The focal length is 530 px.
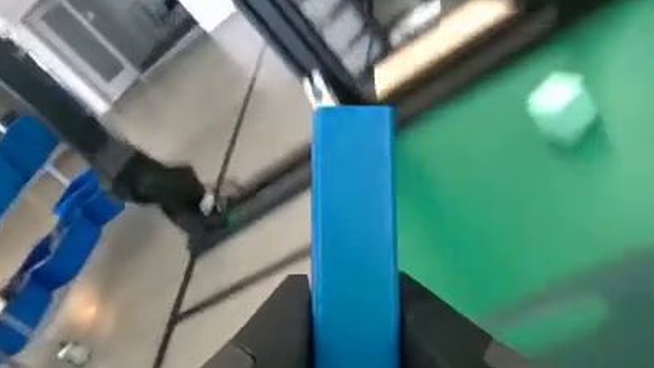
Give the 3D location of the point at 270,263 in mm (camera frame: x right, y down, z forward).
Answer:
(-240, 333, 2197)

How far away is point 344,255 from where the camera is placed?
3.44 inches

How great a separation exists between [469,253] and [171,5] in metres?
5.35

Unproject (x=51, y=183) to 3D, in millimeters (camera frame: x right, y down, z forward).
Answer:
(-1936, -7, 3585)

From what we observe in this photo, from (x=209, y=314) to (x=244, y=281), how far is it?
0.697 feet

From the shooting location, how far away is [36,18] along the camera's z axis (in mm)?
4650

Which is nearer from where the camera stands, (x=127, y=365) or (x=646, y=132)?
(x=646, y=132)

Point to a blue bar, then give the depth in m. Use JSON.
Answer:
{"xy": [352, 285], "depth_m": 0.086}

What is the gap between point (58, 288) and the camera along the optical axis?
9.454 ft

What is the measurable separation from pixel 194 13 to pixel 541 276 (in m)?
5.40

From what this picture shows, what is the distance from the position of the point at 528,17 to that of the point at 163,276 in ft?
8.71

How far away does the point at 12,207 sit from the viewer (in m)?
2.79

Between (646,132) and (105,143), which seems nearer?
(646,132)

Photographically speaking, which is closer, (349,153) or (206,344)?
(349,153)

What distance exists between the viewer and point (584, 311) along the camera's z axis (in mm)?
290

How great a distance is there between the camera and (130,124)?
4962 mm

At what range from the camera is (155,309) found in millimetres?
2598

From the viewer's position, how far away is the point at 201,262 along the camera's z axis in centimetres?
264.4
